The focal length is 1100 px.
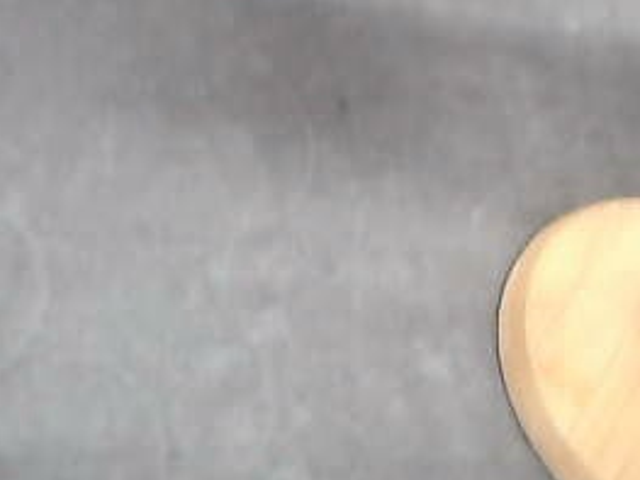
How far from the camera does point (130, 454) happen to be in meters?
0.339

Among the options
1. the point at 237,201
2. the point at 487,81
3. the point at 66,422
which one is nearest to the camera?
the point at 66,422

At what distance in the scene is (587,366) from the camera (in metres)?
0.388

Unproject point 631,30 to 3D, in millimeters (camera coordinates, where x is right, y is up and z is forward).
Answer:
(145, 98, 514)

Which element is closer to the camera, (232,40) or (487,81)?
(232,40)

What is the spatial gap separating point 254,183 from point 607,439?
155 millimetres

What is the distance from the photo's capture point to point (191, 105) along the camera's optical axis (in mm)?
417

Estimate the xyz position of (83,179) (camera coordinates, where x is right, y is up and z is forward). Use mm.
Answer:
(-77, 19, 387)

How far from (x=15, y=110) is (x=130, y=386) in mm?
106

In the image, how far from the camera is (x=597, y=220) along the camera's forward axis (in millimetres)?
428

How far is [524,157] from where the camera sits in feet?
1.482

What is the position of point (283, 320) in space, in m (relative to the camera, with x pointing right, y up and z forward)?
(-0.012, -0.027, 0.379)

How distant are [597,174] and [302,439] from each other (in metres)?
0.184

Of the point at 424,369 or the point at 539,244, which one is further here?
the point at 539,244

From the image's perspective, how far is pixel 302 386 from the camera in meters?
0.367

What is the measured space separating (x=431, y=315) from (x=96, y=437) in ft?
0.410

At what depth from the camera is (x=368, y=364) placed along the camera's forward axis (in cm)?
37.9

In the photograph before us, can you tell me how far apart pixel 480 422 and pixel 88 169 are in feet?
0.515

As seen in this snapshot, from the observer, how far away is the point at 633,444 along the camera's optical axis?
14.76 inches

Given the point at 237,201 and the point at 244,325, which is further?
the point at 237,201

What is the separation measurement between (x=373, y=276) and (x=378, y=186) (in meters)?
0.040

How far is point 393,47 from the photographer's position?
462 millimetres

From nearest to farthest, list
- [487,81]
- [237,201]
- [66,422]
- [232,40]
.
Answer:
1. [66,422]
2. [237,201]
3. [232,40]
4. [487,81]
